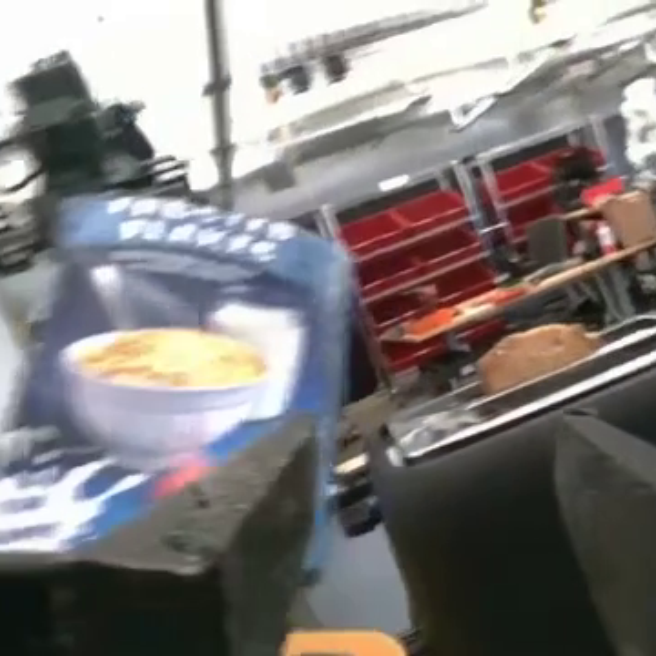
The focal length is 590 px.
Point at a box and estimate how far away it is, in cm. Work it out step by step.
Pixel: (631, 215)
Endpoints: (624, 196), (638, 243)
Size in pixels = √((638 − 624)² + (243 − 196)²) = 49 px
Real size ≈ 28.8 cm
Distance = focal length × real size / size in pixels = 590 × 28.8 / 49 = 346.8 cm
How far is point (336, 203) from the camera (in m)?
4.986
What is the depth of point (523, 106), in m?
4.949
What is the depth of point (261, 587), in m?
0.071
